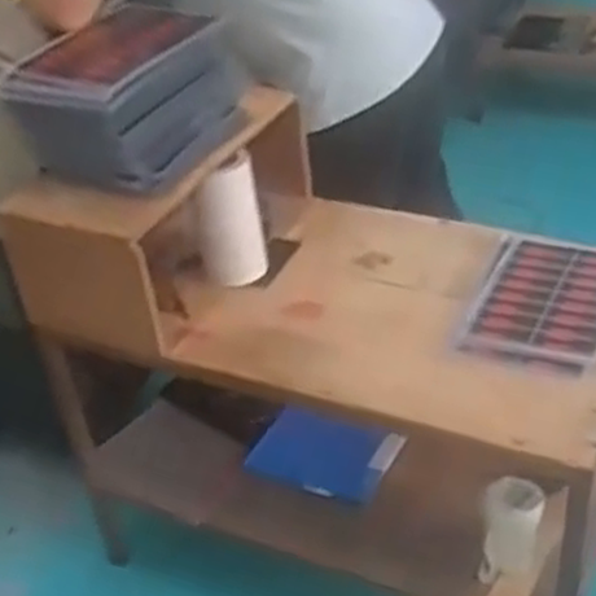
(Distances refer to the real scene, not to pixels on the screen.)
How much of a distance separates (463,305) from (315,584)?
579 millimetres

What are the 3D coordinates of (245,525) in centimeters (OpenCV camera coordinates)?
(-8.9, 38.5, 161.0)

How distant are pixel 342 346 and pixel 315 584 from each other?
49.4 cm

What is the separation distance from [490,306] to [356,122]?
0.477m

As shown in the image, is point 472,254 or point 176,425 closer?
point 472,254

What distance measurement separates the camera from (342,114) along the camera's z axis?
169.2 cm

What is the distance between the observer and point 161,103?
1356 mm

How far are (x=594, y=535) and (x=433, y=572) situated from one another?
0.264 metres

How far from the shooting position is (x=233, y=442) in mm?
1688

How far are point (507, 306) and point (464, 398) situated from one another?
180 millimetres

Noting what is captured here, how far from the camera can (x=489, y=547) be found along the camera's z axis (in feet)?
4.625

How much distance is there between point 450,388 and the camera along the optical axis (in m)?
1.296

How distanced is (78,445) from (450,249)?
0.747 metres

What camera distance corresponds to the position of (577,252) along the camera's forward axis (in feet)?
4.805

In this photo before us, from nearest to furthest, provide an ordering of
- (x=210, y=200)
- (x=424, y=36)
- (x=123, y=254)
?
(x=123, y=254)
(x=210, y=200)
(x=424, y=36)

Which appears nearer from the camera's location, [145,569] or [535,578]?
[535,578]

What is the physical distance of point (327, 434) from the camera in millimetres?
1637

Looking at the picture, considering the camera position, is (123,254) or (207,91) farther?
(207,91)

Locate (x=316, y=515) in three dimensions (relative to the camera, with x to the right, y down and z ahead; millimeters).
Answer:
(31, 361, 1585)

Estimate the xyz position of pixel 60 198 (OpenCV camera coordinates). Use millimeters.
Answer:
(-329, -136, 1352)

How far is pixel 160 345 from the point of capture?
4.468 feet

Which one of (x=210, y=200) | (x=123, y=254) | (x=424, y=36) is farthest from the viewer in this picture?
(x=424, y=36)

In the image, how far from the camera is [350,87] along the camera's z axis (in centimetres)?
168.3
